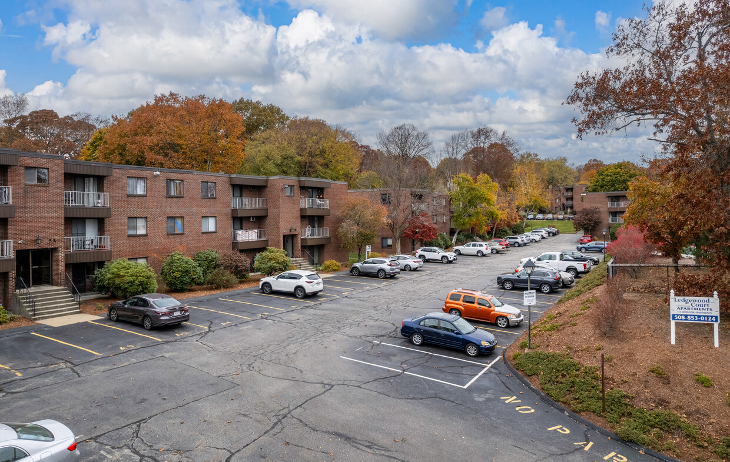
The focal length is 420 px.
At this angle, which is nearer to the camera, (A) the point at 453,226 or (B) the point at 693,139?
(B) the point at 693,139

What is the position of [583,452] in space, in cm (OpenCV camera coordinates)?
(484, 492, 935)

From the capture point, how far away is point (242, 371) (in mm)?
13461

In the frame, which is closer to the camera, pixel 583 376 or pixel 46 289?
pixel 583 376

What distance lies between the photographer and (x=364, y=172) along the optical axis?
6556 centimetres

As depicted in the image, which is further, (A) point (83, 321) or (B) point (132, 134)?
(B) point (132, 134)

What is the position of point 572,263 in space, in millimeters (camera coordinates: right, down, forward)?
(16036, 2548, 32594)

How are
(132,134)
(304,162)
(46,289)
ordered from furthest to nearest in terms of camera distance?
(304,162) > (132,134) > (46,289)

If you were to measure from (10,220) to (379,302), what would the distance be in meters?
19.0

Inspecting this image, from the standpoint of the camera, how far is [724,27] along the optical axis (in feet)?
47.7

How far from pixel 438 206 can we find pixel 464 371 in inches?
1730

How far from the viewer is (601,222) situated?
61.4m

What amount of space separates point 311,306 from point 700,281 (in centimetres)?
1706

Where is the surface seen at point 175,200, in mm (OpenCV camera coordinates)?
(-13067, -2066, 29031)

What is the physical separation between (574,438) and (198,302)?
65.9 ft

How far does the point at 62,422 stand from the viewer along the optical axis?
1006 cm

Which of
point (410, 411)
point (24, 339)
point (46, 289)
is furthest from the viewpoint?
point (46, 289)

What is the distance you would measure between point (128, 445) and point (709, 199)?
1772cm

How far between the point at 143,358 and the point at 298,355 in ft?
17.5

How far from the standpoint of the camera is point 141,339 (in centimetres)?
1694

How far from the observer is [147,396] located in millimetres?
11508

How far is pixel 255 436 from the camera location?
9477 millimetres

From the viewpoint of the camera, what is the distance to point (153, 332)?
1803cm
